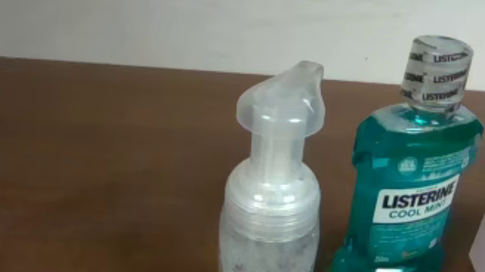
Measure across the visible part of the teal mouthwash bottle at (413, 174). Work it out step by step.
Physical size ≈ 6.4 cm
Edge pixels: (352, 157), (456, 187)
Apparent size = √((456 - 352)² + (187 - 157)²) = 108 px
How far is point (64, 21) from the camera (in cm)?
57.6
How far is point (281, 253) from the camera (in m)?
0.199
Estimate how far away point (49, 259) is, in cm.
32.3
